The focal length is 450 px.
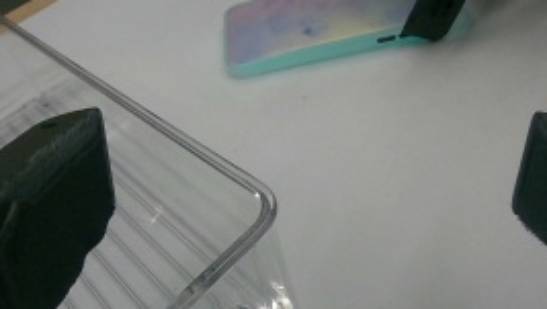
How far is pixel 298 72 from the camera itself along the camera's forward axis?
0.877 feet

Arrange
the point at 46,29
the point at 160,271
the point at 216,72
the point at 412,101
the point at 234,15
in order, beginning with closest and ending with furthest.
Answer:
the point at 160,271
the point at 412,101
the point at 216,72
the point at 234,15
the point at 46,29

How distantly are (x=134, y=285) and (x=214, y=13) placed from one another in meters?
0.228

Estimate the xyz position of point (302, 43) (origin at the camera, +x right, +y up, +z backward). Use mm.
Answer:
(18, 68, -270)

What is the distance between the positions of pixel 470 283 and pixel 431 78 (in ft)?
0.395

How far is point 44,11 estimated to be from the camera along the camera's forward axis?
0.418 m

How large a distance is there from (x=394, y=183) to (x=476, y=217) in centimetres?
3.6

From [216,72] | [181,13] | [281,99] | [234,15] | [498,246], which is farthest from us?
[181,13]

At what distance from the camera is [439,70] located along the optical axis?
0.794 ft

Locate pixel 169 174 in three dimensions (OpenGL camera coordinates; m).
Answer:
(-0.053, -0.010, -0.228)

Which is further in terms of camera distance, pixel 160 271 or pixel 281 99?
pixel 281 99

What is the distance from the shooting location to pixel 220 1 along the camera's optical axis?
35.7cm

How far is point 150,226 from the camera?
0.206m

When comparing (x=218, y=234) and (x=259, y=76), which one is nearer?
(x=218, y=234)

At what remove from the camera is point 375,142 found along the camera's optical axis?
0.704 feet

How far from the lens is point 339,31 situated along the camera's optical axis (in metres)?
0.271

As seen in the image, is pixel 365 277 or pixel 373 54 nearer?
pixel 365 277

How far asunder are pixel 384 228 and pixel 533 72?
0.124m

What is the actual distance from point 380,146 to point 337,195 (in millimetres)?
35

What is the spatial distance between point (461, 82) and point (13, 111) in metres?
0.282

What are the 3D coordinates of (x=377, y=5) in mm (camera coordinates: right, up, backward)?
(67, 96, -281)

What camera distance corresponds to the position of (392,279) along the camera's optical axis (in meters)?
0.165

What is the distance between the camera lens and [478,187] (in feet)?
0.607
